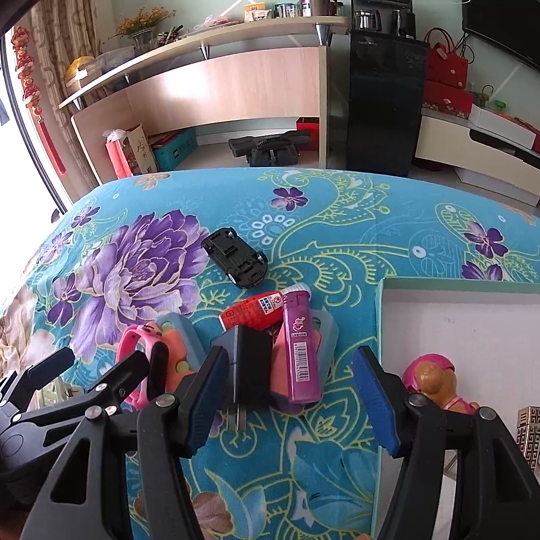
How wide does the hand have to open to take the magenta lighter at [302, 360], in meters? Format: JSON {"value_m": 0.018}
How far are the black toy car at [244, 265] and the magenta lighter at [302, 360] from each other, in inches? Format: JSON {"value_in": 3.9}
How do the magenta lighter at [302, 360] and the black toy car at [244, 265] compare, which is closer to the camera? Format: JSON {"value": "magenta lighter"}
